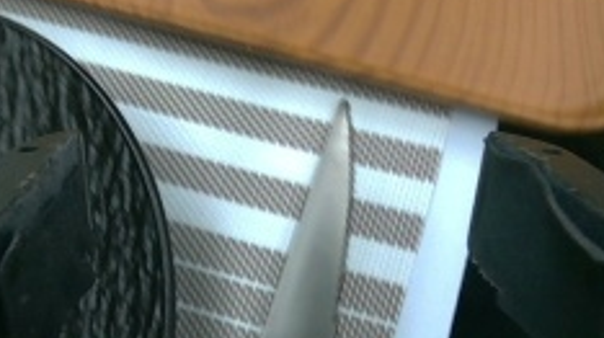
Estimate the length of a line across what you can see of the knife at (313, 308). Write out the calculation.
Physical size: about 2.0 cm
Edge pixels: (275, 297), (337, 316)
Size in pixels = sqrt((337 - 275)^2 + (316 - 297)^2) = 65 px
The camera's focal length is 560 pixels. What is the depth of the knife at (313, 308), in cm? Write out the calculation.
Depth = focal length * physical size / size in pixels = 560 * 2.0 / 65 = 17.2 cm
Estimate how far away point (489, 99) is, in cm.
17.4
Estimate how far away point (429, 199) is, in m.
0.176
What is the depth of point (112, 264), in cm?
16.6
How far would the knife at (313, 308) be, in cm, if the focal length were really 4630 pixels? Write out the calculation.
Depth = focal length * physical size / size in pixels = 4630 * 2.0 / 65 = 142.5 cm
